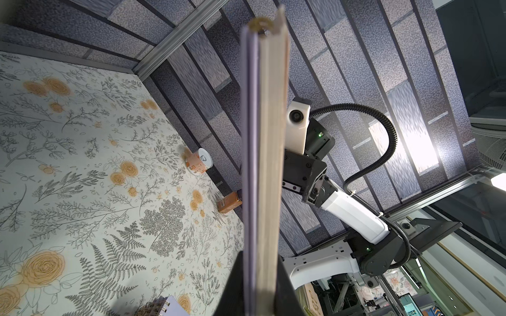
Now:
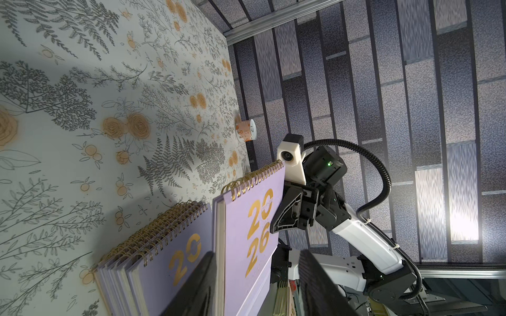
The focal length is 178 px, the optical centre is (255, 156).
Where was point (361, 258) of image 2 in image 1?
[348, 238]
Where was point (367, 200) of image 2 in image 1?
[338, 171]
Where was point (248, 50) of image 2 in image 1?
[168, 76]
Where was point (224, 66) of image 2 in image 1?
[146, 108]
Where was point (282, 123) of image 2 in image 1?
[234, 134]
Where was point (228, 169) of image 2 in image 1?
[193, 216]
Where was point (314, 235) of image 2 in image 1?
[305, 221]
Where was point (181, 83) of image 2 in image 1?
[90, 170]
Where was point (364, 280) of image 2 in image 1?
[355, 260]
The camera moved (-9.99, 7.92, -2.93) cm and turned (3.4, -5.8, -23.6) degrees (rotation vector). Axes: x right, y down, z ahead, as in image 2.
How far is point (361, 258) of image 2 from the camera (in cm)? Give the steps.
In image 1: (348, 238)
Lens distortion: small, but non-square pixels can throw off triangulation
Depth: about 47.6 cm
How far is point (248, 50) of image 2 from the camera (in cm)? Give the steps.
In image 1: (168, 76)
Lens distortion: small, but non-square pixels can throw off triangulation
Depth: about 77.0 cm
